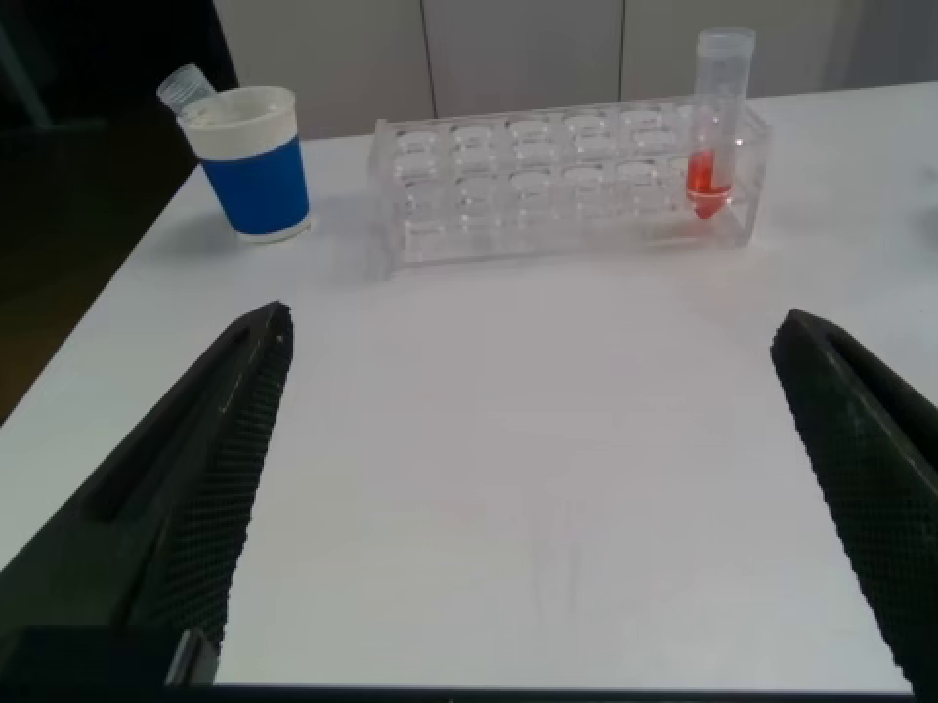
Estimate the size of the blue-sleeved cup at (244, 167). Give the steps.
Physical size: about 10.9 cm
Opposite edges: (234, 90), (254, 241)
Size in the image = sqrt((254 - 234)^2 + (241 - 90)^2) = 152 px
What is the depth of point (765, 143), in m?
0.362
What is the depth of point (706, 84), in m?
0.365
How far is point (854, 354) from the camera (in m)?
0.103
